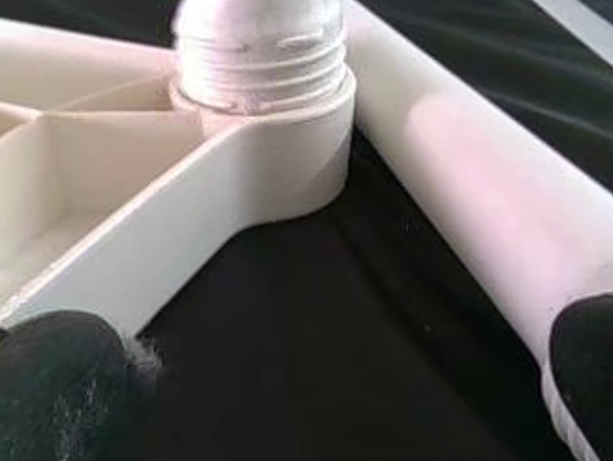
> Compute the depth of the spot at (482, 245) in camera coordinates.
0.168 m
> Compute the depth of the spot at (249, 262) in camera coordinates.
0.200 m
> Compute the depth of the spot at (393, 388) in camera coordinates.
0.164 m
